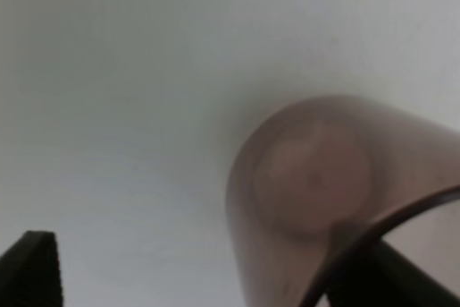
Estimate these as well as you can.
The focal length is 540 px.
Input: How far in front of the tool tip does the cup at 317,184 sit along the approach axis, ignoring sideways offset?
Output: 40 mm
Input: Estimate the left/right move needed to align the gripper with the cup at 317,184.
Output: right: 39 mm
